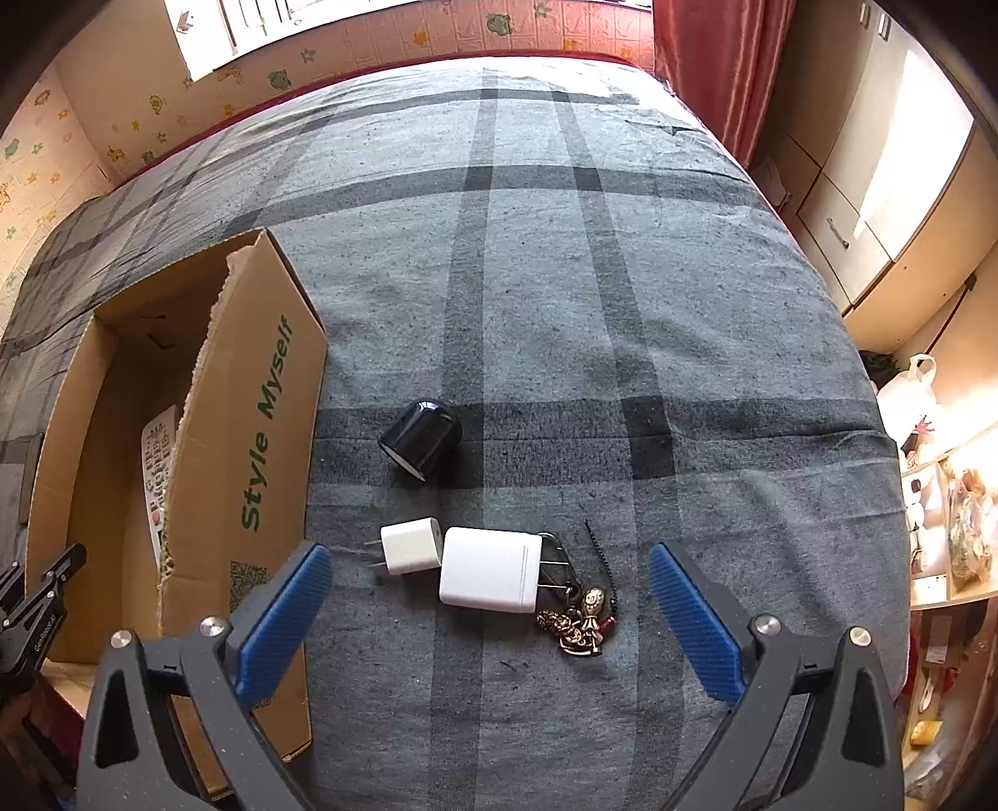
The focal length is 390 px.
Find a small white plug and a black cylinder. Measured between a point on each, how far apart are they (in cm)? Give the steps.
Small white plug: pixel (412, 546), depth ≈ 19.2 cm
Black cylinder: pixel (421, 440), depth ≈ 20.7 cm
Difference across the image ≈ 5.5 cm
Depth difference = 20.7 − 19.2 = 1.5 cm
Distance = √(difference across the image² + depth difference²) = √(5.5² + 1.5²) = 5.7 cm
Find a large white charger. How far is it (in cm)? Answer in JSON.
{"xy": [490, 577], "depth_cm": 18.4}
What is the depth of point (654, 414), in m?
0.23
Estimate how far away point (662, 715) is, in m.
0.16
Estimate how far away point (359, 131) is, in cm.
42.8
